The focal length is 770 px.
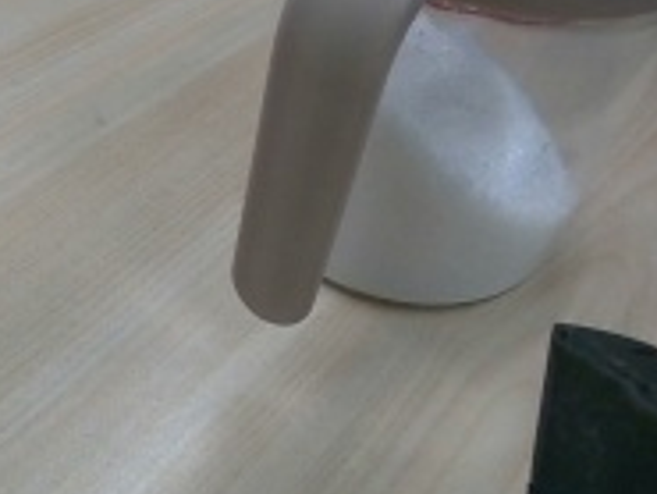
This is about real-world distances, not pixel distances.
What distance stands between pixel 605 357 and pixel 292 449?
0.080 m

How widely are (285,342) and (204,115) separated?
8.5 cm

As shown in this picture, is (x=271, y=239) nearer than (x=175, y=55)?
Yes

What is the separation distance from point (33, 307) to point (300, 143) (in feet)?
0.267

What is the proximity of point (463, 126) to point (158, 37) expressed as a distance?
135 mm

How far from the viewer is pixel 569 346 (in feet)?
0.314

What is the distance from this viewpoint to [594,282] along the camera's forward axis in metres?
0.207

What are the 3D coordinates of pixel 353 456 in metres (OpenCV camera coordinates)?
(0.005, 0.043, 0.157)

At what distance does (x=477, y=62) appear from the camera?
5.70 inches

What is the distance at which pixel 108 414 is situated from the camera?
0.499 feet

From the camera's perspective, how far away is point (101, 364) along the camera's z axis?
0.160 meters

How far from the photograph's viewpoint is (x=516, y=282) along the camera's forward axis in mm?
199

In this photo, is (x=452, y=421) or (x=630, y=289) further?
(x=630, y=289)

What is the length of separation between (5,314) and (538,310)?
0.126 metres

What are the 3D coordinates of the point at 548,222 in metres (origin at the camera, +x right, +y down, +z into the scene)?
(0.050, -0.005, 0.191)

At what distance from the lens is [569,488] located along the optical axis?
0.094 metres

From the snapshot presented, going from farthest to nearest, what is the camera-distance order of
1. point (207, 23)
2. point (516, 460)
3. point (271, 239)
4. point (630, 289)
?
point (207, 23) → point (630, 289) → point (516, 460) → point (271, 239)

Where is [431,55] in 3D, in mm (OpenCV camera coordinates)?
(17, -33, 143)

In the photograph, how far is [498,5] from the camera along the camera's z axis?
0.427 ft

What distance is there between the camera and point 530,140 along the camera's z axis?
0.163 meters

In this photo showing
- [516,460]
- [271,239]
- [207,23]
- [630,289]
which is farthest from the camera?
[207,23]

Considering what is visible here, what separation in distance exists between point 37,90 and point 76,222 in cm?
5.8

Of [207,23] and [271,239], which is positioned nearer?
[271,239]
